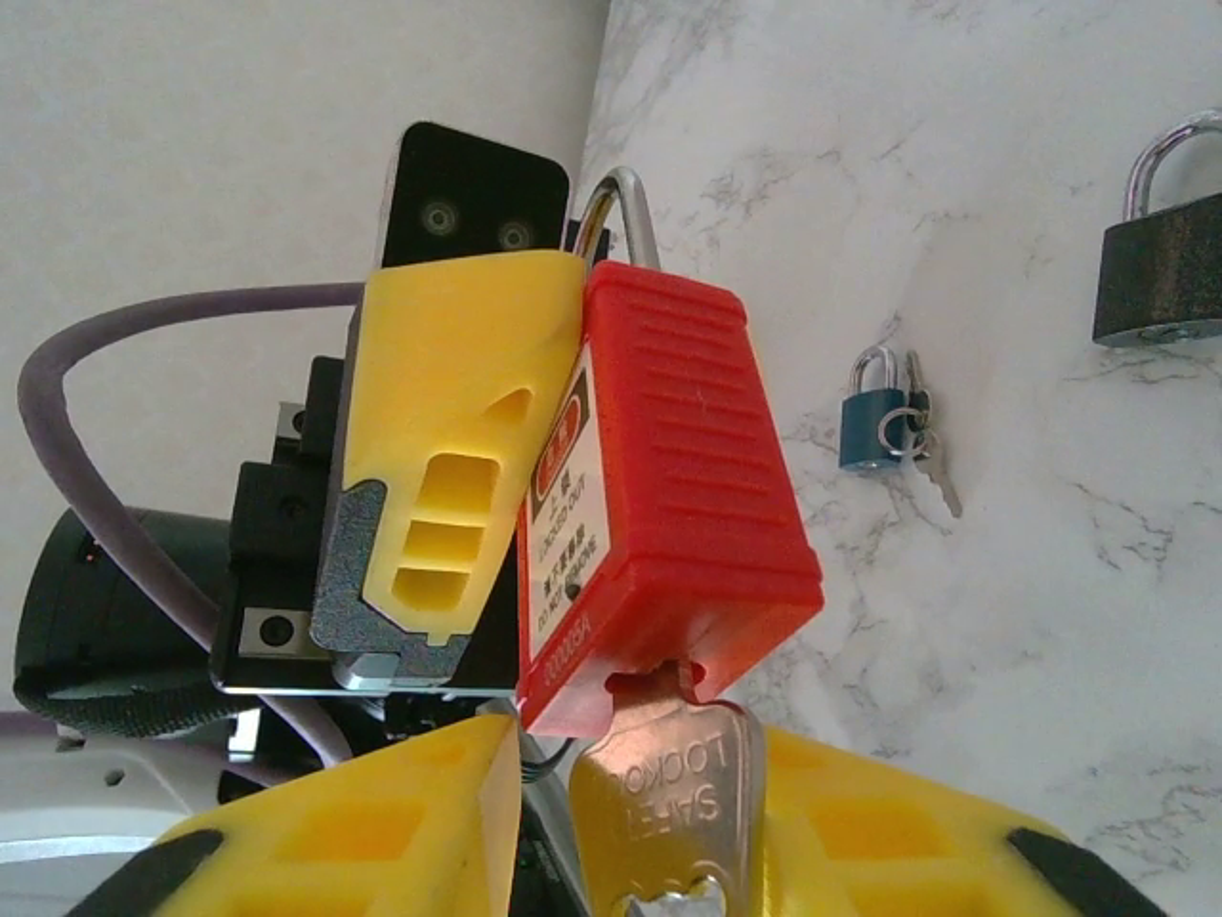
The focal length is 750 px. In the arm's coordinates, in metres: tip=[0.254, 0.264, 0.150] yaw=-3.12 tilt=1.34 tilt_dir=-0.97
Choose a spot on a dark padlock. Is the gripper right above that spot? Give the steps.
Dark padlock: at (1159, 245)
Spot straight below the gripper: right of the image
Offset right in the image ≈ 0.028 m, ignoring height (the point only appears left of the landing spot because of the viewpoint)
Offset up in the image ≈ 0.110 m
Image right, in the arm's axes = (cos(yaw), sin(yaw)) = (cos(-3.12), sin(-3.12)) = (-1.000, -0.022)
Image up, in the arm's axes = (-sin(yaw), cos(yaw)) = (0.022, -1.000)
Move = offset right * image right + offset up * image up = 0.028 * (-1.000, -0.022) + 0.110 * (0.022, -1.000) = (-0.026, -0.111) m
Target = tip + move = (0.254, 0.264) + (-0.026, -0.111) = (0.228, 0.153) m
Length of the move = sqrt((-0.026)^2 + (-0.111)^2) = 0.114 m
Lined up (within 0.02 m)? 0.114 >= 0.02, so no
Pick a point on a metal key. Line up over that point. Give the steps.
Metal key: at (673, 793)
Spot straight below the gripper: right of the image
Offset right in the image ≈ 0.018 m, ignoring height (the point only appears left of the landing spot because of the viewpoint)
Offset up in the image ≈ -0.005 m
Image right, in the arm's axes = (cos(yaw), sin(yaw)) = (cos(-3.12), sin(-3.12)) = (-1.000, -0.022)
Image up, in the arm's axes = (-sin(yaw), cos(yaw)) = (0.022, -1.000)
Move = offset right * image right + offset up * image up = 0.018 * (-1.000, -0.022) + (-0.005) * (0.022, -1.000) = (-0.018, 0.005) m
Target = tip + move = (0.254, 0.264) + (-0.018, 0.005) = (0.236, 0.269) m
Length of the move = sqrt((-0.018)^2 + 0.005^2) = 0.019 m
Lined up already (within 0.02 m)? 0.019 < 0.02, so yes
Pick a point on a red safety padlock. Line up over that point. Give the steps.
Red safety padlock: at (669, 478)
Spot straight below the gripper: right of the image
Offset right in the image ≈ 0.035 m, ignoring height (the point only appears left of the landing spot because of the viewpoint)
Offset up in the image ≈ 0.020 m
Image right, in the arm's axes = (cos(yaw), sin(yaw)) = (cos(-3.12), sin(-3.12)) = (-1.000, -0.022)
Image up, in the arm's axes = (-sin(yaw), cos(yaw)) = (0.022, -1.000)
Move = offset right * image right + offset up * image up = 0.035 * (-1.000, -0.022) + 0.020 * (0.022, -1.000) = (-0.035, -0.021) m
Target = tip + move = (0.254, 0.264) + (-0.035, -0.021) = (0.219, 0.243) m
Length of the move = sqrt((-0.035)^2 + (-0.021)^2) = 0.041 m
Lined up already (within 0.02 m)? 0.041 >= 0.02, so no
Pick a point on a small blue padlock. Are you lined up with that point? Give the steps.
Small blue padlock: at (875, 428)
Spot straight below the gripper: right of the image
Offset right in the image ≈ -0.066 m
Offset up in the image ≈ 0.118 m
Image right, in the arm's axes = (cos(yaw), sin(yaw)) = (cos(-3.12), sin(-3.12)) = (-1.000, -0.022)
Image up, in the arm's axes = (-sin(yaw), cos(yaw)) = (0.022, -1.000)
Move = offset right * image right + offset up * image up = -0.066 * (-1.000, -0.022) + 0.118 * (0.022, -1.000) = (0.069, -0.117) m
Target = tip + move = (0.254, 0.264) + (0.069, -0.117) = (0.323, 0.147) m
Length of the move = sqrt(0.069^2 + (-0.117)^2) = 0.136 m
Lined up (within 0.02 m)? 0.136 >= 0.02, so no
